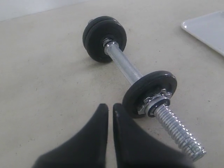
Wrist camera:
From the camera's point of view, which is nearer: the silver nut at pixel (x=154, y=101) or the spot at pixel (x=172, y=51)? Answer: The silver nut at pixel (x=154, y=101)
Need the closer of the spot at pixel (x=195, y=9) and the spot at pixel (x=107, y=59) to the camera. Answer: The spot at pixel (x=107, y=59)
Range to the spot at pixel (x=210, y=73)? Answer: About 12.1 inches
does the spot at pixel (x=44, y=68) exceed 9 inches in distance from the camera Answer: Yes
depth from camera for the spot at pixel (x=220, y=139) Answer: About 8.8 inches
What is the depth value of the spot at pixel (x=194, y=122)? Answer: About 9.6 inches
